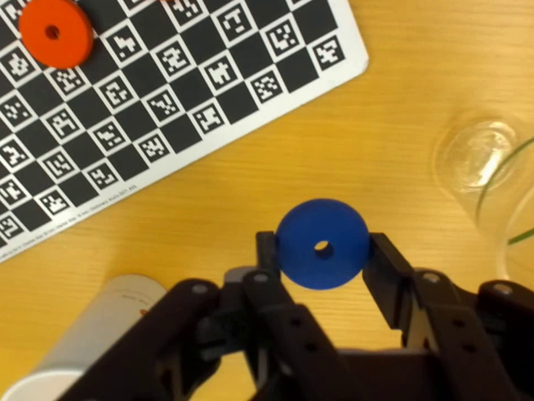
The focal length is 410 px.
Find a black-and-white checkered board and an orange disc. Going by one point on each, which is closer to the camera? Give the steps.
Black-and-white checkered board: at (30, 141), depth ~ 25.4 cm
Orange disc: at (54, 24), depth ~ 21.5 cm
Compare the depths: 21.5 < 25.4
Answer: orange disc
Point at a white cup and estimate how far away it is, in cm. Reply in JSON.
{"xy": [131, 293], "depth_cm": 28.2}
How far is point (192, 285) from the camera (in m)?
0.118
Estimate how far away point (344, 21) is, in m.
0.227
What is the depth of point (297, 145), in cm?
26.5
